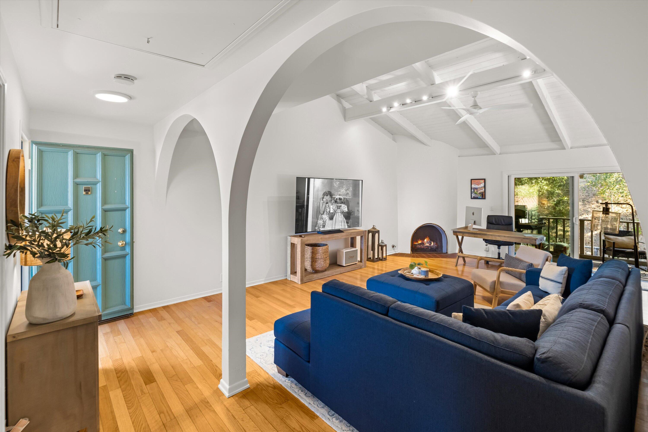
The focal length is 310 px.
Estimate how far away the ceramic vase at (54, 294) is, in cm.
172.1
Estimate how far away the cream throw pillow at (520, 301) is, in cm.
209.4
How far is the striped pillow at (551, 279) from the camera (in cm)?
297.9
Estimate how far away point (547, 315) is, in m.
1.88
